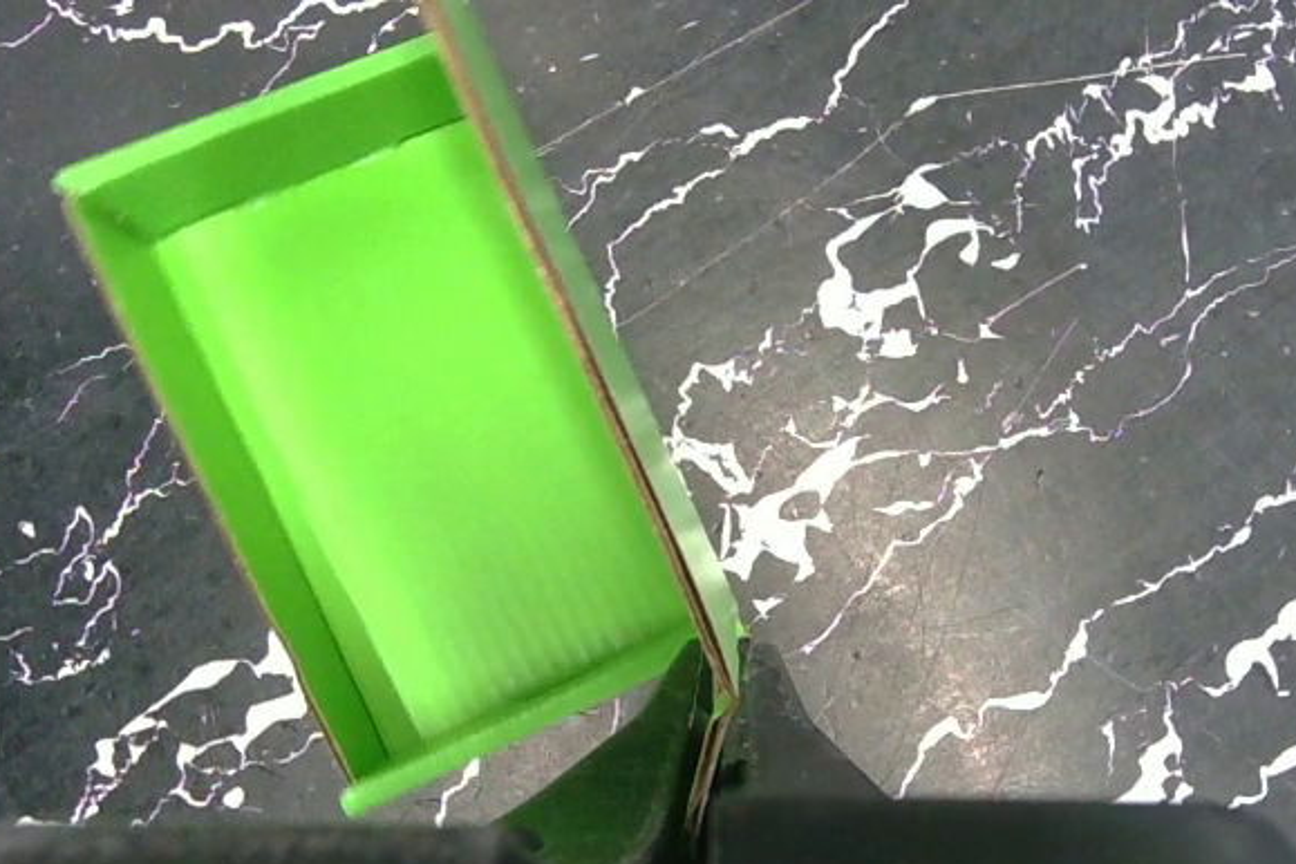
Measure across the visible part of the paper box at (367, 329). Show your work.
Real span ≈ 12.6 cm
Endpoints: (262, 100), (548, 722)
Apparent span = √((548 − 262)² + (722 − 100)²) = 685 px
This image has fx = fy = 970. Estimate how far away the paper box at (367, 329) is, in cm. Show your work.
Depth = focal length × real span / apparent span = 970 × 12.6 / 685 = 17.8 cm
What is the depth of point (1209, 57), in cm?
21.6
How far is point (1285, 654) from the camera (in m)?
0.217
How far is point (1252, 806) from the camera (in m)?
0.217
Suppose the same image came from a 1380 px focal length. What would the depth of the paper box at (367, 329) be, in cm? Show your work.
Depth = focal length × real span / apparent span = 1380 × 12.6 / 685 = 25.4 cm
